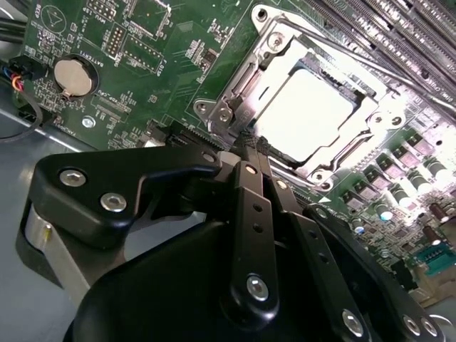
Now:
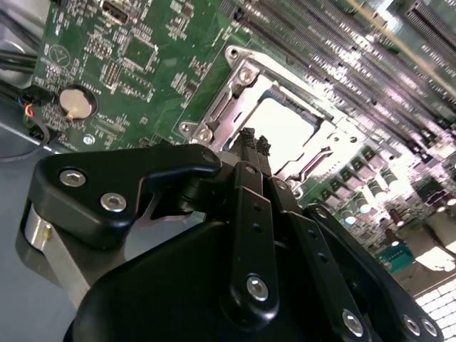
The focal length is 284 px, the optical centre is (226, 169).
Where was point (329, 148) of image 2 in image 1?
[369, 131]
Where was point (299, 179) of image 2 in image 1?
[330, 168]
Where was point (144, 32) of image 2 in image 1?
out of view
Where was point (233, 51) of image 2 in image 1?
[261, 12]
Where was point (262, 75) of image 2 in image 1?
[296, 41]
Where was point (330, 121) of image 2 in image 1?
[372, 98]
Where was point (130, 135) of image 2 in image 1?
[136, 117]
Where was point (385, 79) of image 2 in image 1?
[442, 45]
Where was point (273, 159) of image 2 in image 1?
[302, 145]
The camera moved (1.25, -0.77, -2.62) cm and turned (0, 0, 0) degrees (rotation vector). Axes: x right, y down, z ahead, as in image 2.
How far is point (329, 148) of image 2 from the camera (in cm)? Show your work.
In image 1: (369, 131)
Lens distortion: small
Corrected for the turn = (369, 131) rotated by (0, 0, 0) degrees = (369, 131)
Shift in x = 369 - 329 = 40 px
Pixels from centre = 369 - 226 = 143 px
Depth = (focal length * move right - pixels from centre * move ahead) / shift = (284 * 1.25 - 143 * (-2.62)) / 40 = (355 - (-374.66)) / 40 = 729.66 / 40 = 18.2 cm
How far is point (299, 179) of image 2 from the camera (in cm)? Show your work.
In image 1: (330, 168)
Lens distortion: small
Corrected for the turn = (330, 168) rotated by (0, 0, 0) degrees = (330, 168)
Shift in x = 330 - 299 = 31 px
Pixels from centre = 330 - 226 = 104 px
Depth = (focal length * move right - pixels from centre * move ahead) / shift = (284 * 1.25 - 104 * (-2.62)) / 31 = (355 - (-272.48)) / 31 = 627.48 / 31 = 20.2 cm
